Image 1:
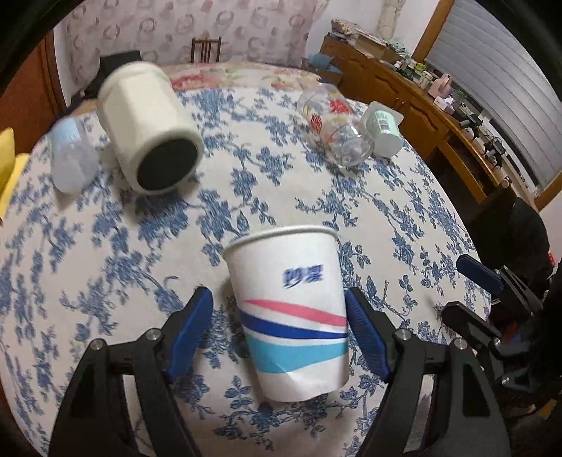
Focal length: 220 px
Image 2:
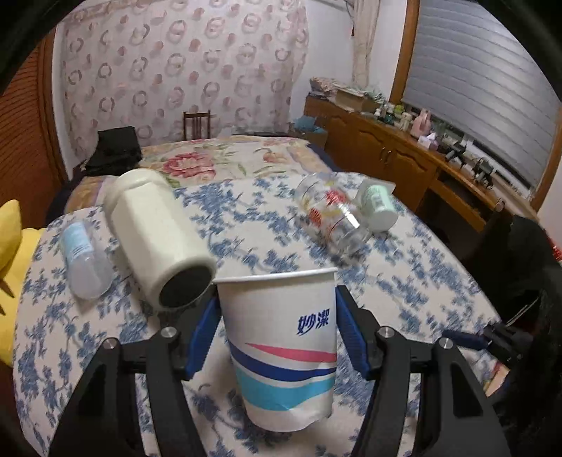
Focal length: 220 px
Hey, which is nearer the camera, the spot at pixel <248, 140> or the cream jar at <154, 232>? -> cream jar at <154, 232>
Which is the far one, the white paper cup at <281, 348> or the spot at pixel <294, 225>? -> spot at pixel <294, 225>
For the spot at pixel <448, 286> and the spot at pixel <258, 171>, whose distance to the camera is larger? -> spot at pixel <258, 171>
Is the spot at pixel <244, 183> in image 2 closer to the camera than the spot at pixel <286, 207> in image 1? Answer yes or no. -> No.
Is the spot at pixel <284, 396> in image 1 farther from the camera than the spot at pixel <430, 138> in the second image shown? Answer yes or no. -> No.
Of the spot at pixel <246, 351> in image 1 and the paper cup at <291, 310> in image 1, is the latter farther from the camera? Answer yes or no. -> No.
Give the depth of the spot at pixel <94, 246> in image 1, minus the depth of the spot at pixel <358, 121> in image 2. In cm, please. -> -128.7
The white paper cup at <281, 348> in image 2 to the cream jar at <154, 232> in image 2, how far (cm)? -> 13.1
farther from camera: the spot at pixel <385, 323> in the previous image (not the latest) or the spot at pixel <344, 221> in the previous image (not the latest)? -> spot at pixel <344, 221> in the previous image (not the latest)
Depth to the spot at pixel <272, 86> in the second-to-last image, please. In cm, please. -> 87.0
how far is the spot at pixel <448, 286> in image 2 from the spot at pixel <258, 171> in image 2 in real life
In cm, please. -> 87.3
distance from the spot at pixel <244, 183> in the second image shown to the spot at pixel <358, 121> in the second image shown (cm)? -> 147.3
